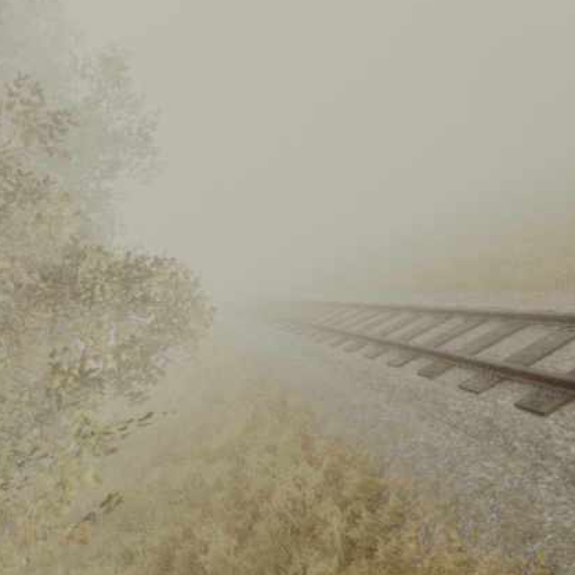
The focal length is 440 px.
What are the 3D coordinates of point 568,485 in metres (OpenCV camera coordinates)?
(2.49, 1.75, 4.28)

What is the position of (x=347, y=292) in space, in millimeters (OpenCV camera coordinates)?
(2624, 154, 20307)

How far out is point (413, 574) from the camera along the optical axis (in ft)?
13.2

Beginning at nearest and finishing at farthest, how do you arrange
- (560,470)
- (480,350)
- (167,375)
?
1. (560,470)
2. (480,350)
3. (167,375)

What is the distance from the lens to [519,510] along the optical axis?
13.9ft

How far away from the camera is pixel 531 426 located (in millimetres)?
5082

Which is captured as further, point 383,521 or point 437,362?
point 437,362

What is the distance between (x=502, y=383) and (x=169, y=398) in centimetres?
1040

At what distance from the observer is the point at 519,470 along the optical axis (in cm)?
472

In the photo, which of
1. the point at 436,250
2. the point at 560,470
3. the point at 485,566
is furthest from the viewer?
the point at 436,250

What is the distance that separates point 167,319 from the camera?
9.94 m

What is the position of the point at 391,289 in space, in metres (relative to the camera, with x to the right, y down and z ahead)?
(3.83, 0.02, 16.96)

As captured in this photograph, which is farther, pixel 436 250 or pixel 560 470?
pixel 436 250

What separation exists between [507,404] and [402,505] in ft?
5.76

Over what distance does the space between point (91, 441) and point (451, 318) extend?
24.5 feet

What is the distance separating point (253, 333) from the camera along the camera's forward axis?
19.6 metres

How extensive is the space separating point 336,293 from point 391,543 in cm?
1687

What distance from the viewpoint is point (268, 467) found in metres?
7.44

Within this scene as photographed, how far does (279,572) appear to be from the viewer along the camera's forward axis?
4968 mm

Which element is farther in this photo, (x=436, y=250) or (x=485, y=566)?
(x=436, y=250)

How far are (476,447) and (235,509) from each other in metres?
3.33
